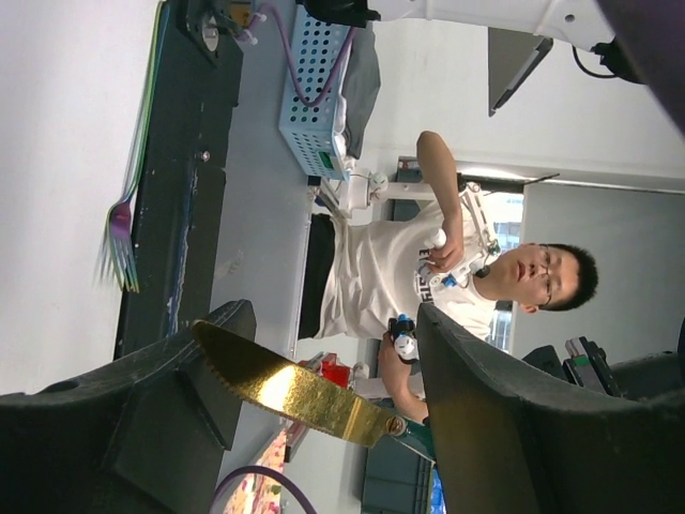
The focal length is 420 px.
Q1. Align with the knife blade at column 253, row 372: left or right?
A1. Left.

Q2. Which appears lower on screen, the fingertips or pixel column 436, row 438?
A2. Pixel column 436, row 438.

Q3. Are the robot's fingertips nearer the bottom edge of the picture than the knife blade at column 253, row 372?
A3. No.

